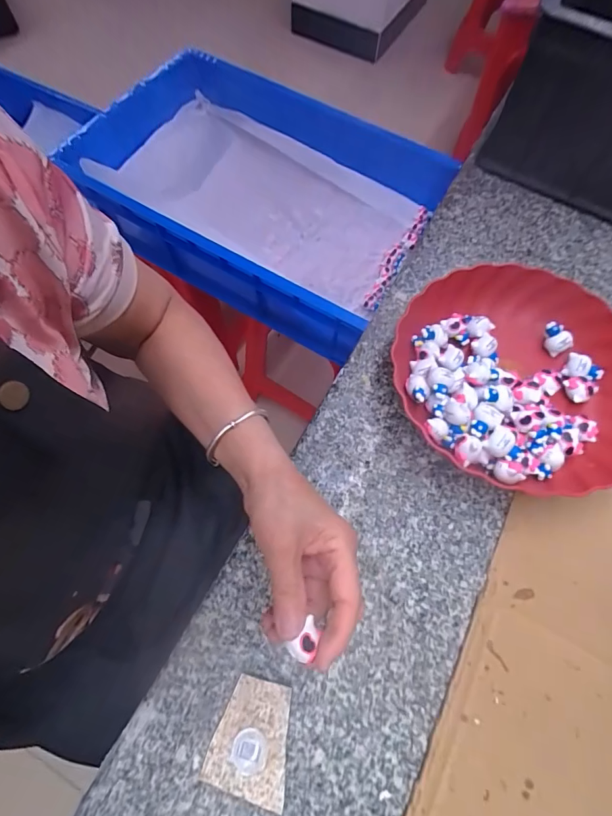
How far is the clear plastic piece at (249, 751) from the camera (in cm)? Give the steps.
Opposite edges: (247, 728), (247, 776)
Physical size ≈ 3.6 cm
Apparent size = 776 − 728 = 48 px
Focal length ≈ 400 px
Depth = focal length × physical size / apparent size = 400 × 3.6 / 48 = 30.0 cm
